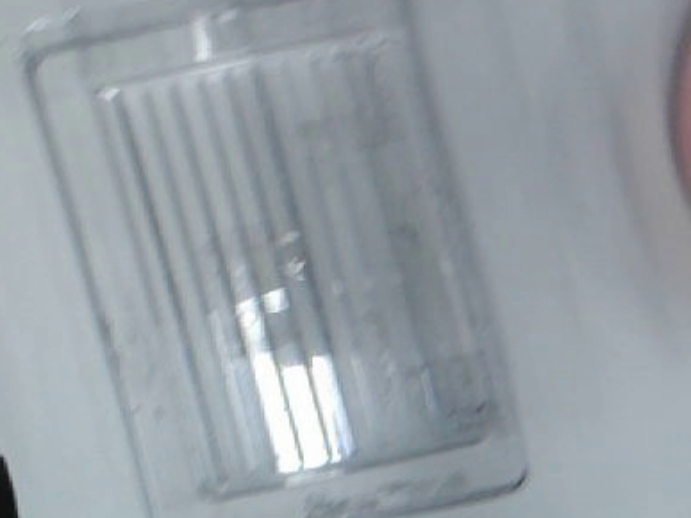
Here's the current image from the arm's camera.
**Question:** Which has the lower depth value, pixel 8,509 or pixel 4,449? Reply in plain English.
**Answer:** Pixel 8,509 and pixel 4,449 differ in depth, and the closer of them is pixel 8,509.

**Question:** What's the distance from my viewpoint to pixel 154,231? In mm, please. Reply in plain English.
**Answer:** The image puts pixel 154,231 at a depth of 354 mm.

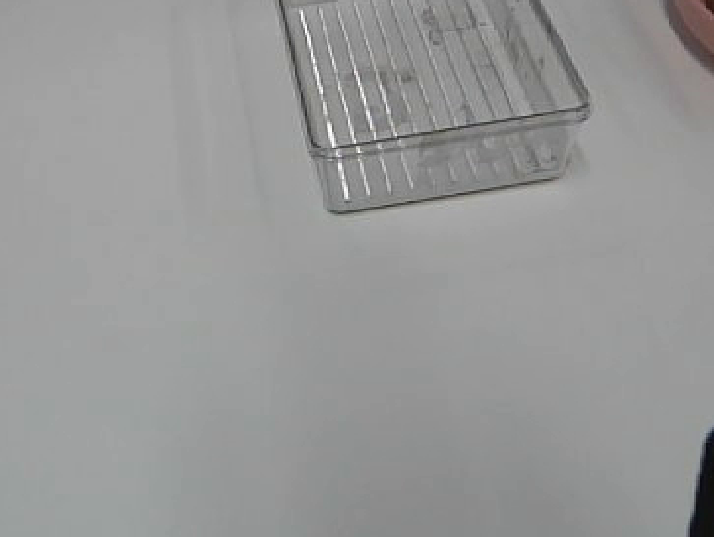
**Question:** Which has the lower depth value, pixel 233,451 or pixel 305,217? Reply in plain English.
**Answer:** Pixel 233,451 and pixel 305,217 differ in depth, and the closer of them is pixel 233,451.

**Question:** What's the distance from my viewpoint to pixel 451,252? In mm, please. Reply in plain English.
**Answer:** The image puts pixel 451,252 at a depth of 467 mm.

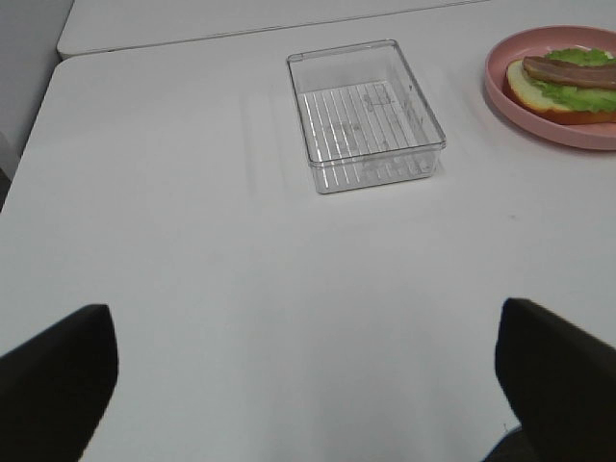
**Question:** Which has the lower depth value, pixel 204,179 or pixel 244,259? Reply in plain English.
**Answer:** Pixel 204,179 and pixel 244,259 differ in depth, and the closer of them is pixel 244,259.

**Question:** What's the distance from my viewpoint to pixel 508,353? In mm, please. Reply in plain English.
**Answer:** The image puts pixel 508,353 at a depth of 116 mm.

